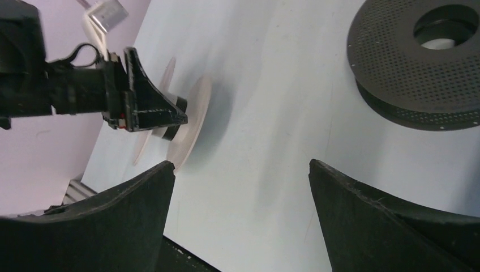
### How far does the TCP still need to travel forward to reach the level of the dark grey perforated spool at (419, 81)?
Roughly 12.6 cm.

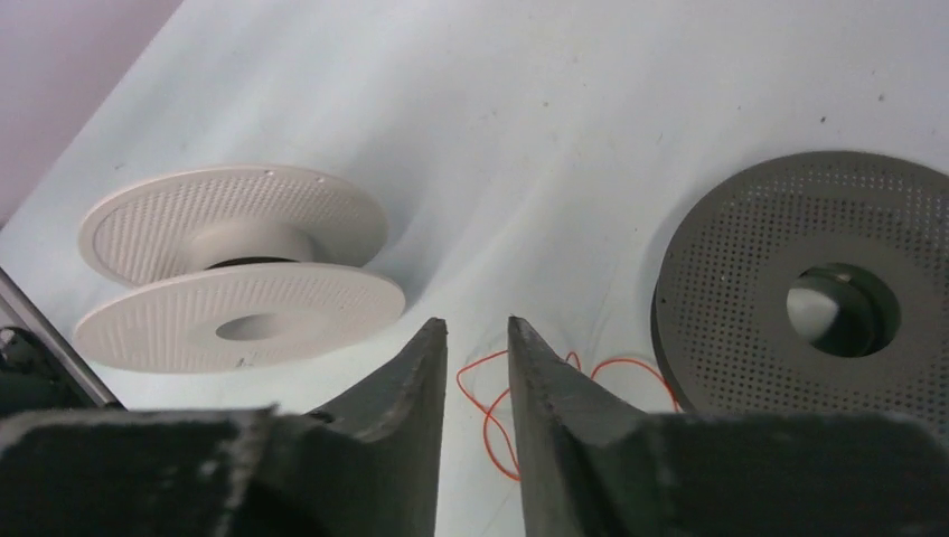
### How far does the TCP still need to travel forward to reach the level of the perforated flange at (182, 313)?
Roughly 7.0 cm.

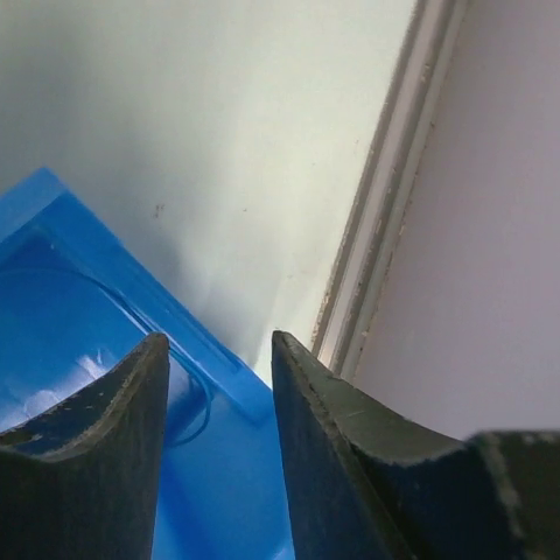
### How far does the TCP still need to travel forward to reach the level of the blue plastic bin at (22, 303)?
Roughly 6.0 cm.

